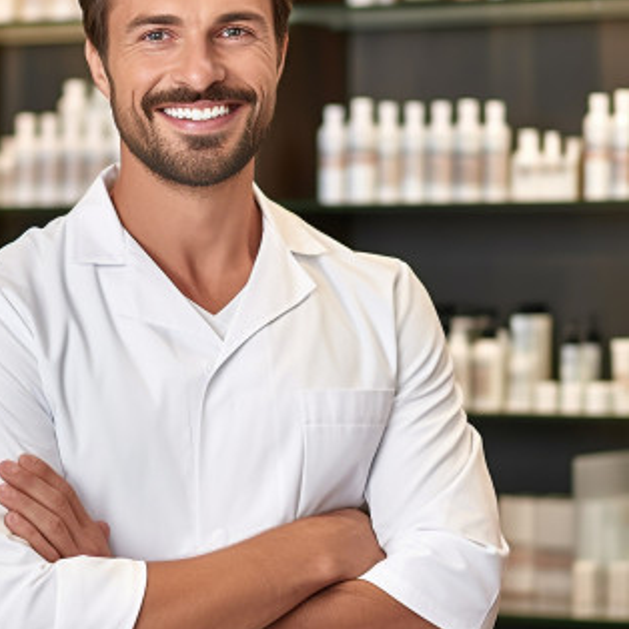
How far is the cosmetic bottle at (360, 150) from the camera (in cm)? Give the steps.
Edges: (362, 97), (362, 204)
Actual size ≈ 24.2 cm
Apparent size = 204 - 97 = 107 px
Focal length ≈ 1750 px
Depth = focal length × actual size / apparent size = 1750 × 24.2 / 107 = 395.8 cm
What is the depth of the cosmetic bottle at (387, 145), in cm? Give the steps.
Edges: (389, 100), (389, 203)
Actual size ≈ 23.2 cm
Apparent size = 203 - 100 = 103 px
Depth = focal length × actual size / apparent size = 1750 × 23.2 / 103 = 394.2 cm
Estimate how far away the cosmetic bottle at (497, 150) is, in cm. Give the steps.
Edges: (497, 99), (496, 202)
Actual size ≈ 22.8 cm
Apparent size = √((497 - 496)² + (202 - 99)²) = 103 px
Depth = focal length × actual size / apparent size = 1750 × 22.8 / 103 = 387.4 cm
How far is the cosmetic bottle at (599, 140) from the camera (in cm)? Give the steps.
Edges: (597, 92), (597, 200)
Actual size ≈ 23.7 cm
Apparent size = 200 - 92 = 108 px
Depth = focal length × actual size / apparent size = 1750 × 23.7 / 108 = 384.0 cm
